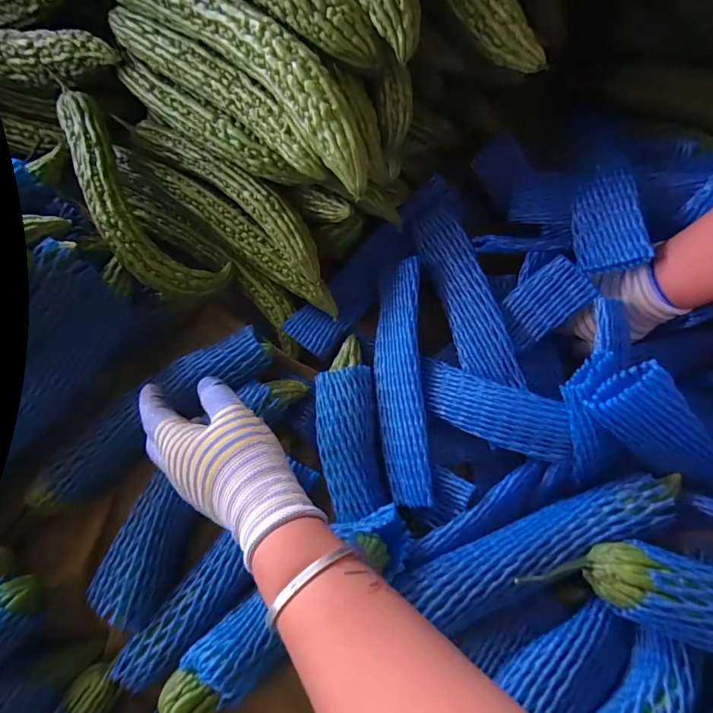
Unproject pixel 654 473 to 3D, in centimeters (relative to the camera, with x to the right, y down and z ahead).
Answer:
(25.5, 10.0, 36.8)

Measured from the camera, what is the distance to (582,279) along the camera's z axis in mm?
384

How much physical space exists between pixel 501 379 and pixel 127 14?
0.482 m

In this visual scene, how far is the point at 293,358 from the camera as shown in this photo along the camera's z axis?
0.454m

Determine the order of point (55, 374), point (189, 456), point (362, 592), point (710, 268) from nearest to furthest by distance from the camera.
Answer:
point (362, 592), point (189, 456), point (710, 268), point (55, 374)

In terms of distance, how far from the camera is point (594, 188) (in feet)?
1.244

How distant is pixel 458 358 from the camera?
418 mm

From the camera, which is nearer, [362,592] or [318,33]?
[362,592]

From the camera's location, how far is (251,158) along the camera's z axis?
15.34 inches

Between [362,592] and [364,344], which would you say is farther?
[364,344]

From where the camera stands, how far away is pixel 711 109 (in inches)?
16.18

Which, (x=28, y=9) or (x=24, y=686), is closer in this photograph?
(x=24, y=686)

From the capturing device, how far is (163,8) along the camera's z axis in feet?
1.202

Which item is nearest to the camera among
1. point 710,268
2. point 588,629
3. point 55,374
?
point 710,268

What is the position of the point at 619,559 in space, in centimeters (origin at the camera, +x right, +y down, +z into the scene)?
(19.7, 15.2, 32.2)

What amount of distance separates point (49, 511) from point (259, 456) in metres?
0.278

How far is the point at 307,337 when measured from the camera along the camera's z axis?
44.0 cm

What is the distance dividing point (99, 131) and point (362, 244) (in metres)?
0.282

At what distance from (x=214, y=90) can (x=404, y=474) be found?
0.374 m

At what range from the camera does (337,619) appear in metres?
0.208

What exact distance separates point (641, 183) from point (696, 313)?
0.408 ft

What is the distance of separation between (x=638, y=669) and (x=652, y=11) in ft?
1.873

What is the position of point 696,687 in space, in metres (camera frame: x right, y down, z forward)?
(0.252, 0.246, 0.319)
